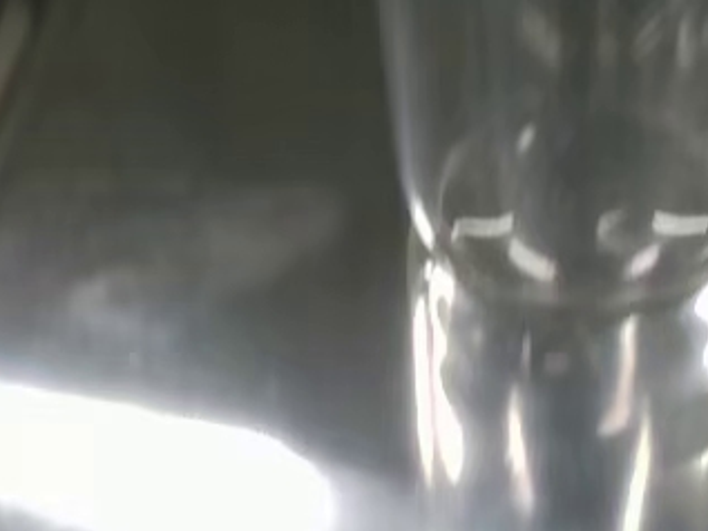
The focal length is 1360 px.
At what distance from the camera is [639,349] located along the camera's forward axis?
17.0 centimetres

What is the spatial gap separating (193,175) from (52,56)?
1.59 inches

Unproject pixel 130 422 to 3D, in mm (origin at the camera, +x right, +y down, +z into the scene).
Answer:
(-27, 20, 171)

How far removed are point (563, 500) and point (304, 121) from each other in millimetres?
80

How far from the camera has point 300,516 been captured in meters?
0.158

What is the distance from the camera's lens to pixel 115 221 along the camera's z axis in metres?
0.198

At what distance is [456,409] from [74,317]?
0.054 metres

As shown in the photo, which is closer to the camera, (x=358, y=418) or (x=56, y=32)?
(x=358, y=418)

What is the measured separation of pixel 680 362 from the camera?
168mm

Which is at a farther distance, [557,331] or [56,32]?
[56,32]

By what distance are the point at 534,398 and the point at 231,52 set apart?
0.088m

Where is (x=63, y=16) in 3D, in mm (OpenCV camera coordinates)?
(-48, -42, 236)

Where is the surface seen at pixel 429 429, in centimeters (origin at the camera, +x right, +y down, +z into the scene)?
(0.9, 2.0, 16.5)

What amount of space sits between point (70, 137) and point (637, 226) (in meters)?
0.087

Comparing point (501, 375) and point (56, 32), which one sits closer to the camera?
point (501, 375)

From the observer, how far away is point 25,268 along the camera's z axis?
0.192m

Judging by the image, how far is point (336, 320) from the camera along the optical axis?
7.06 inches

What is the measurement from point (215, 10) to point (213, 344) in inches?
3.02

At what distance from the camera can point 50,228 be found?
0.648 feet

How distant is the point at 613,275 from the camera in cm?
18.0

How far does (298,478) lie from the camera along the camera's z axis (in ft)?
0.530
